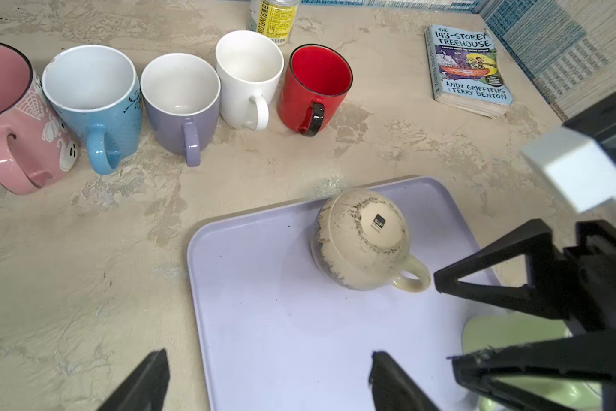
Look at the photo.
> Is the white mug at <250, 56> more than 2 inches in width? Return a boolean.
True
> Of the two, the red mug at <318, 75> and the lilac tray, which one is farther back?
The red mug
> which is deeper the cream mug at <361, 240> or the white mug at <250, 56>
The white mug
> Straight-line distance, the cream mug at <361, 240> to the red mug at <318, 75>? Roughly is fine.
Roughly 10 inches
